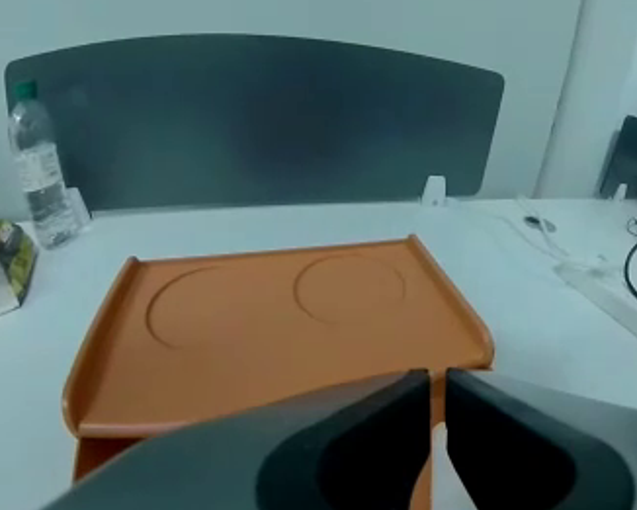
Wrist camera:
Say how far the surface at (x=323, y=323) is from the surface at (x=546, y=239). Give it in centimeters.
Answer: Close to 43.0 cm.
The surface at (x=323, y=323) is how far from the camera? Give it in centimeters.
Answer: That's 20.4 cm.
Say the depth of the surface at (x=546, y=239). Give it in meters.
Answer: About 0.399 m from the camera.
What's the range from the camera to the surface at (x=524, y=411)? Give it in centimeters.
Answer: About 6.2 cm.
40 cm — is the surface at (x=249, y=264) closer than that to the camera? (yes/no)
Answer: yes
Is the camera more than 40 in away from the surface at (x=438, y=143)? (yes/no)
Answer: no
